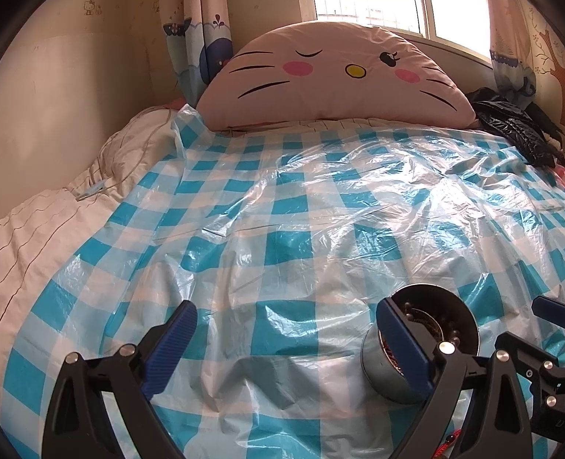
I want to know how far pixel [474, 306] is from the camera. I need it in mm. Depth: 167mm.
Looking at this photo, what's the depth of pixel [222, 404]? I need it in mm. The depth is 143mm.
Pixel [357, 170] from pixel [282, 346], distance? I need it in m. 0.390m
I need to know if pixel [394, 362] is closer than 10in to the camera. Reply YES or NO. YES
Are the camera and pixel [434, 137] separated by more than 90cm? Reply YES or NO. NO
